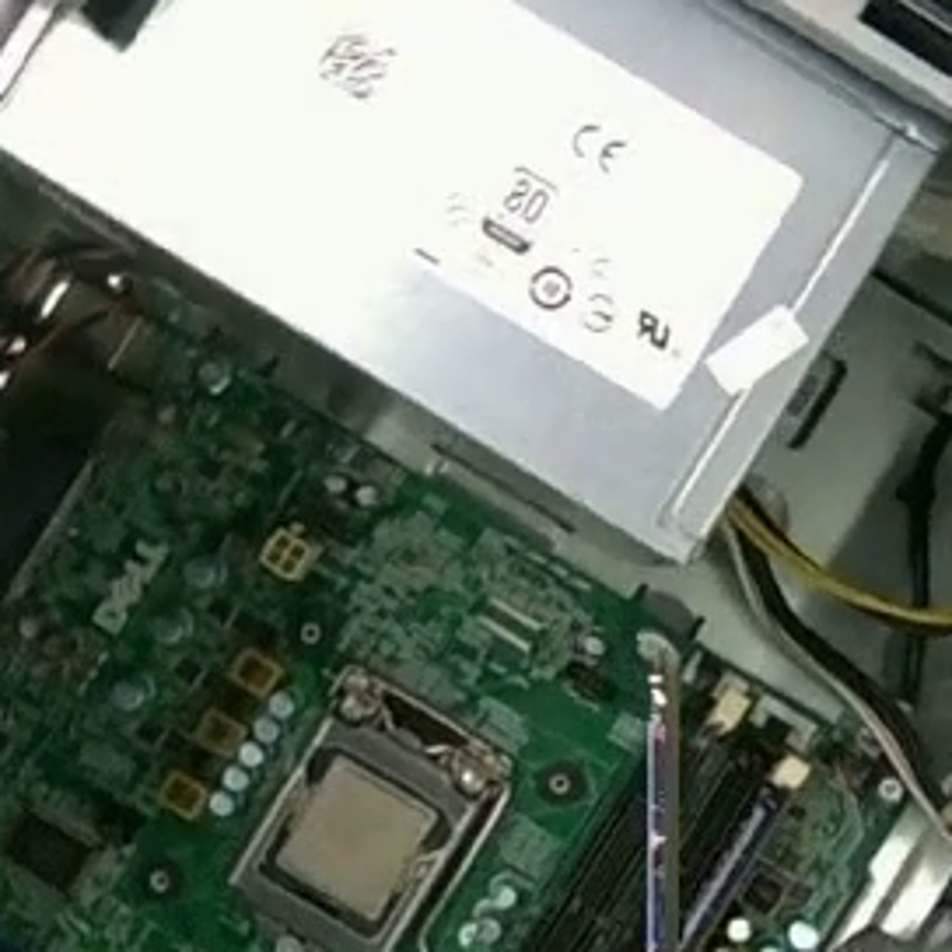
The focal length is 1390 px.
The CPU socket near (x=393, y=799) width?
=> around 0.048 m
